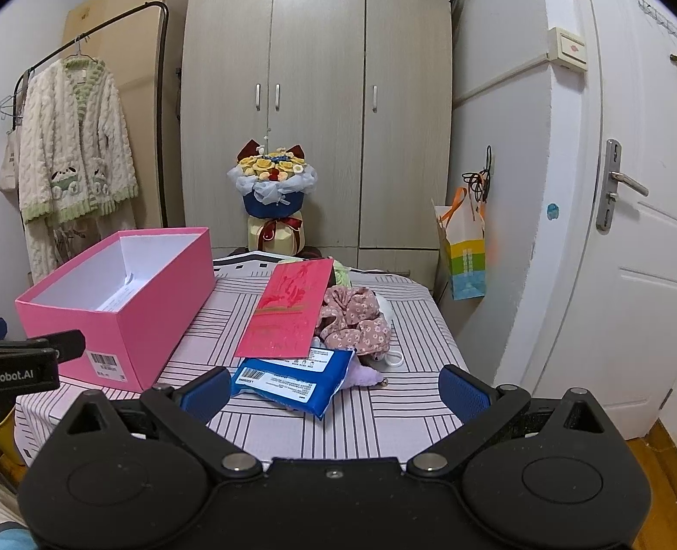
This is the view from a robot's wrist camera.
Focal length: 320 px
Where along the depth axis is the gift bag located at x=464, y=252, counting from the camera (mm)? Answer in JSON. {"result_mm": 842}
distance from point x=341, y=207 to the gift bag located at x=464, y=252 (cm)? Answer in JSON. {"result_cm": 55.5}
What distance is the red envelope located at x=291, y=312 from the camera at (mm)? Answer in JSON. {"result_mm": 382}
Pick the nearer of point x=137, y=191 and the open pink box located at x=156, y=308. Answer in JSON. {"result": "open pink box located at x=156, y=308"}
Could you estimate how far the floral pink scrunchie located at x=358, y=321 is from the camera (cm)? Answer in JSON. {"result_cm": 36.7}
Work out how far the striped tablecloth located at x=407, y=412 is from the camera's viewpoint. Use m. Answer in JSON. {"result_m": 0.317}
